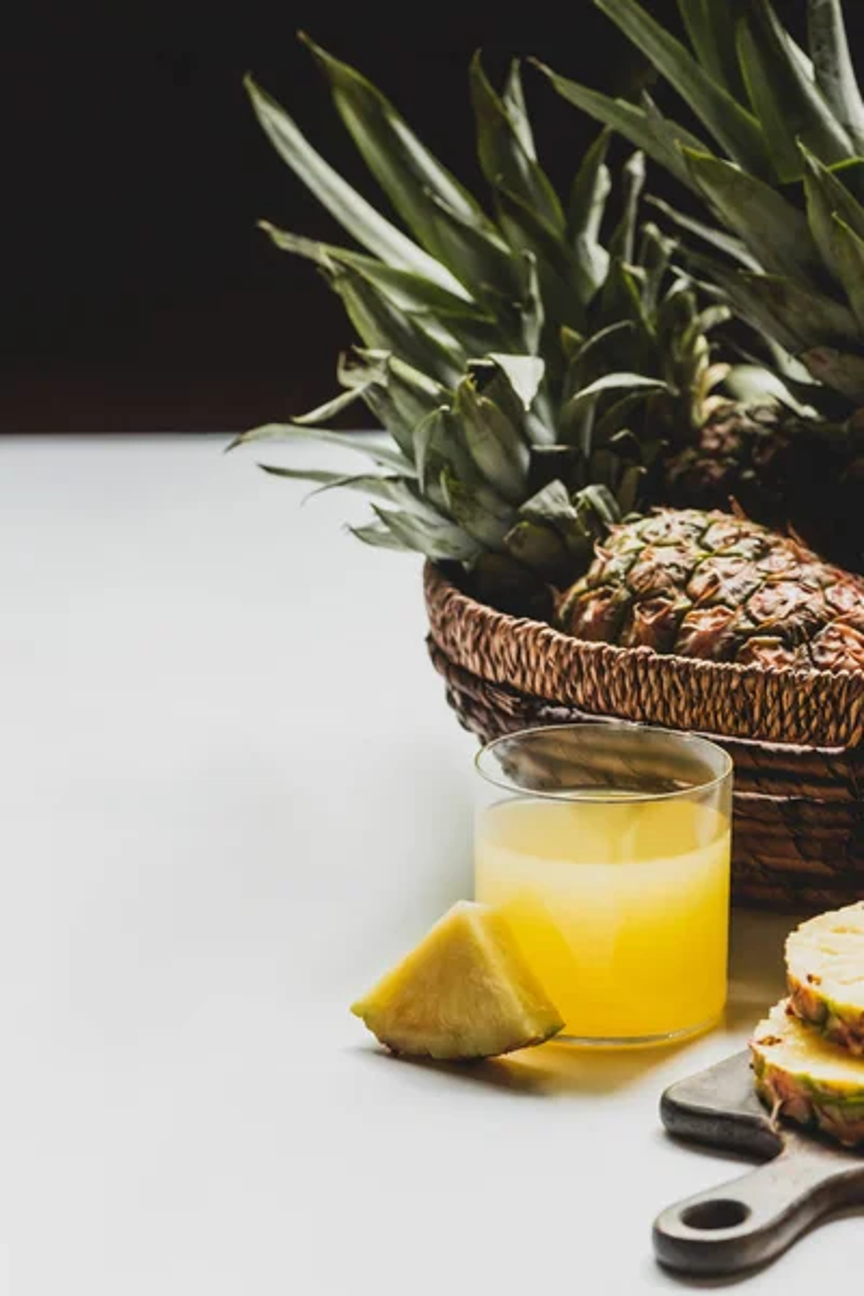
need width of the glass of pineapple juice 7.6 cm
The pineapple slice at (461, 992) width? 5.4 cm
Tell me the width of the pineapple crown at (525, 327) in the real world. 17.5 cm
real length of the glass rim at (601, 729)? 7.8 cm
